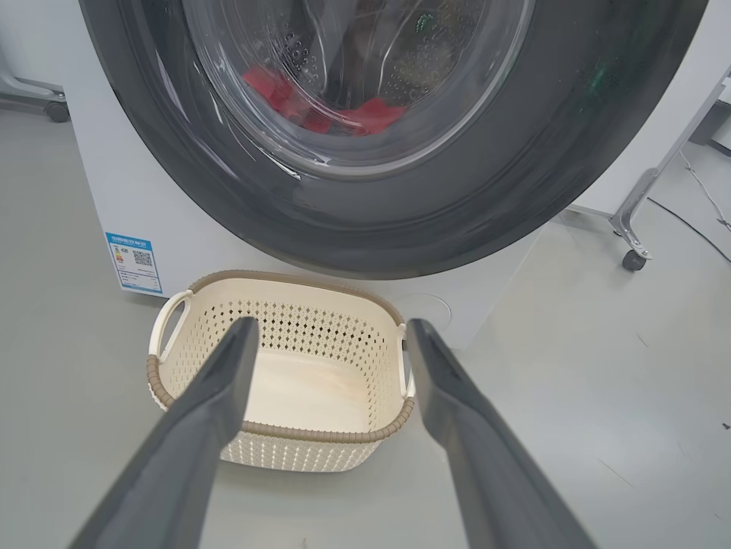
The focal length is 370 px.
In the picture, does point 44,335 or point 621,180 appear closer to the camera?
point 44,335

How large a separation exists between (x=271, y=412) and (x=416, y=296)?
9.15 inches

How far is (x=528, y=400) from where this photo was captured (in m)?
0.578

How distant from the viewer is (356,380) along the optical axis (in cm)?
45.7

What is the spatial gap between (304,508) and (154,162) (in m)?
0.392

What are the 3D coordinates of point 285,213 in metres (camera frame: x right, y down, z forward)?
(-0.072, -0.055, 0.337)

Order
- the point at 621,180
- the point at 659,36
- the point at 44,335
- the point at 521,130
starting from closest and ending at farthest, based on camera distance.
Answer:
1. the point at 659,36
2. the point at 521,130
3. the point at 44,335
4. the point at 621,180

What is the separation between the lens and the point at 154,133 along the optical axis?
0.304 m

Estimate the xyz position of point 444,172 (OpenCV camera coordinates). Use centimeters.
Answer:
(7.2, -9.3, 35.1)

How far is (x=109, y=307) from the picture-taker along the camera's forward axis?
47.2 centimetres

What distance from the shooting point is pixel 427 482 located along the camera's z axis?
0.450 m

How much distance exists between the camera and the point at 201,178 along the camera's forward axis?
32.1 cm

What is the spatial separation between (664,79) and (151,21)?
0.356 meters

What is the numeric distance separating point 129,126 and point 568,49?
37.0 cm

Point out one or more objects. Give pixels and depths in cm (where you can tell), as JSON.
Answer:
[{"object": "door", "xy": [384, 229]}, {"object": "clothes", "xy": [377, 114], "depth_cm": 37.0}, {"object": "blue label", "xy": [135, 264], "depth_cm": 45.6}]

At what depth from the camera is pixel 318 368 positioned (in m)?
0.476

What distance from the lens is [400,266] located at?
0.334 m
